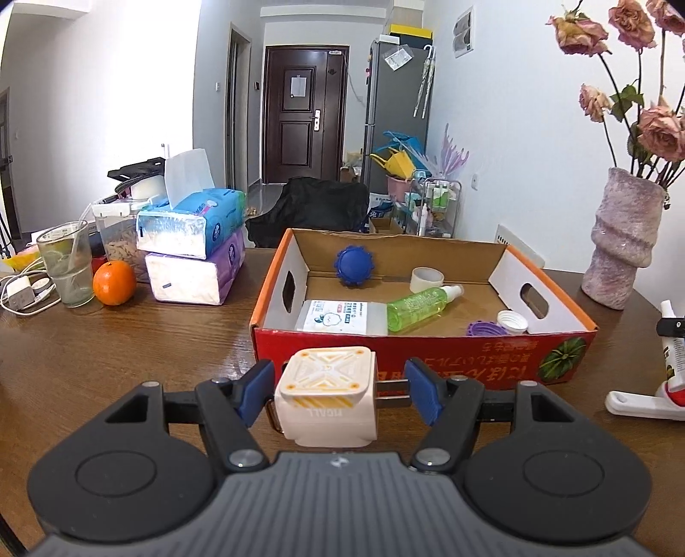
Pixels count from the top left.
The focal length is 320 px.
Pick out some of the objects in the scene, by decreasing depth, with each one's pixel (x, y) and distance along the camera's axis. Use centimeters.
- orange cardboard box: [495, 278], 45.1 cm
- white tape roll: [423, 279], 44.2 cm
- white plastic lid: [453, 292], 39.3 cm
- tissue pack: [173, 279], 35.4 cm
- white plastic lid: [514, 322], 35.1 cm
- white plastic lid: [128, 207], 34.3 cm
- green bottle: [402, 313], 33.9 cm
- purple plastic ring: [479, 328], 33.5 cm
- orange fruit: [114, 282], 33.5 cm
- tissue pack: [202, 222], 32.4 cm
- white plastic lid: [338, 373], 12.3 cm

